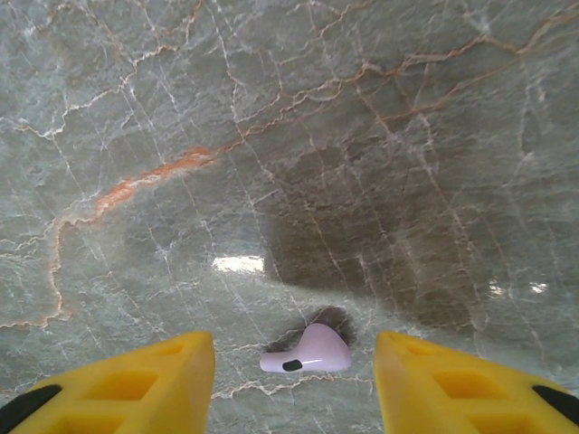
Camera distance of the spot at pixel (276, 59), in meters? It's 0.091 meters away.
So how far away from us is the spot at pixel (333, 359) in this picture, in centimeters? 10.3 centimeters, roughly.
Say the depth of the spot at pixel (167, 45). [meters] Estimated at 0.099 meters.
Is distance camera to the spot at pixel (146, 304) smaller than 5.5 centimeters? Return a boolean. False
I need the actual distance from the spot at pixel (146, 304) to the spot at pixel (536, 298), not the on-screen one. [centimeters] My estimate is 12.6 centimeters.
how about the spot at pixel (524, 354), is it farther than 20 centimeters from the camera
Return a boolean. False
